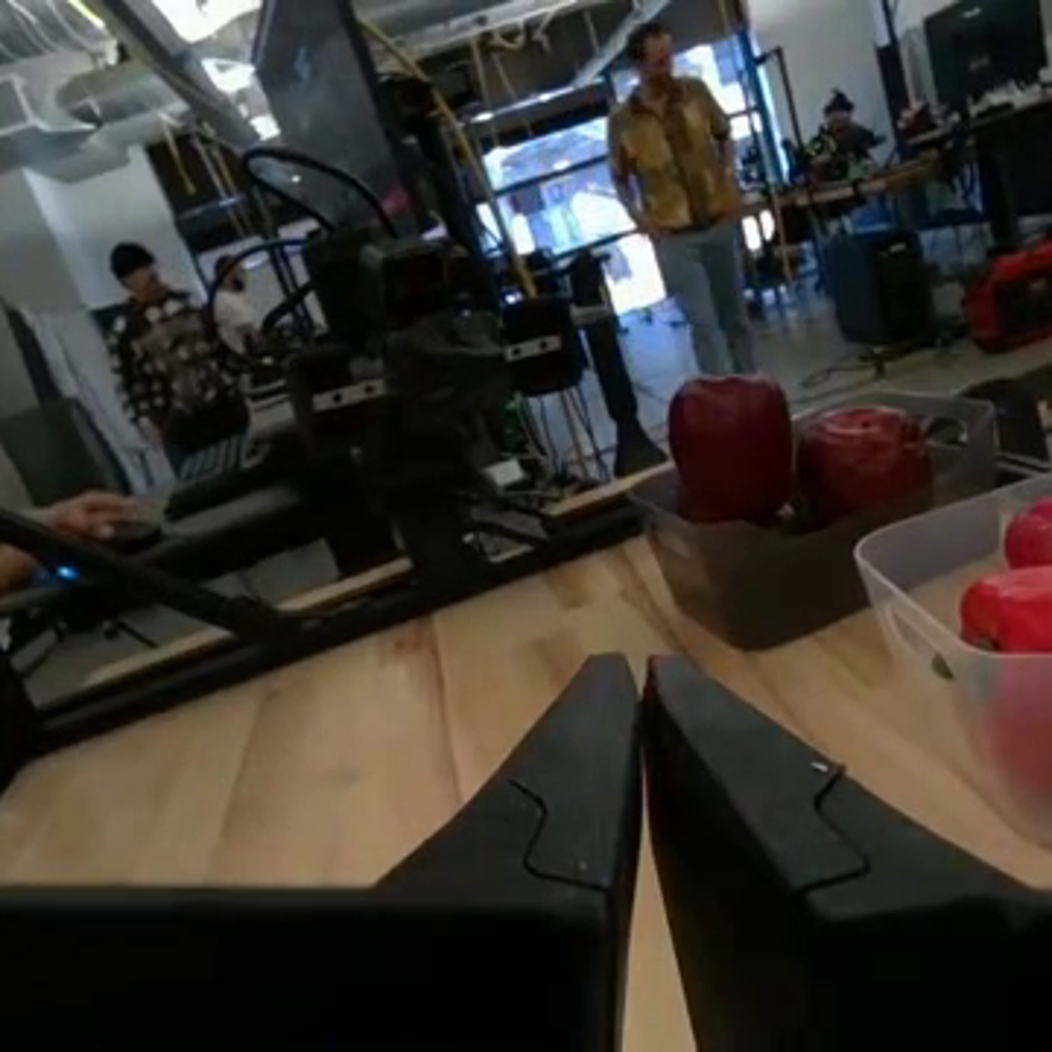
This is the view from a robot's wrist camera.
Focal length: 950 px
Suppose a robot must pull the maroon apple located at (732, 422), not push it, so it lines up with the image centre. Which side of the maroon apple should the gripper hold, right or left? Left
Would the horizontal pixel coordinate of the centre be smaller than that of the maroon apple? Yes
